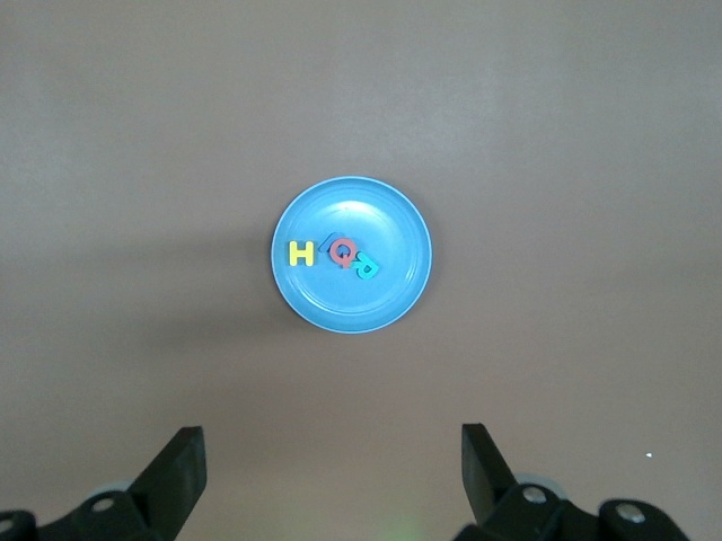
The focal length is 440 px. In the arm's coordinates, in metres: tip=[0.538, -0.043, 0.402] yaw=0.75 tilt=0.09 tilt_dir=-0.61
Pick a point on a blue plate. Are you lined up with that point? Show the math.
Blue plate: at (352, 241)
Spot straight below the gripper: (345, 255)
Gap right in the picture ~ 0.009 m
Gap up in the picture ~ 0.017 m
Picture right, in the arm's axes = (cos(yaw), sin(yaw)) = (cos(0.75), sin(0.75)) = (0.732, 0.682)
Picture up, in the arm's axes = (-sin(yaw), cos(yaw)) = (-0.682, 0.732)
Move = gap right * picture right + gap up * picture up = 0.009 * (0.732, 0.682) + 0.017 * (-0.682, 0.732) = (-0.005, 0.019) m
Goal = tip + move = (0.538, -0.043) + (-0.005, 0.019) = (0.533, -0.024) m
Distance to move = sqrt((-0.005)**2 + 0.019**2) = 0.01965 m
Lined up (within 0.02 m)? 0.01965 < 0.02, so yes
